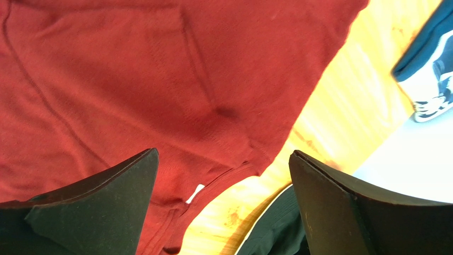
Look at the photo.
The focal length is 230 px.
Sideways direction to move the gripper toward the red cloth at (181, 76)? left
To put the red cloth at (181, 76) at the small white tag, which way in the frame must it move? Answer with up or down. down
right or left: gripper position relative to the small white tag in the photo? right
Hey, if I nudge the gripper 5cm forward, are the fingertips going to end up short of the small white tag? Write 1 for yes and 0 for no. 0
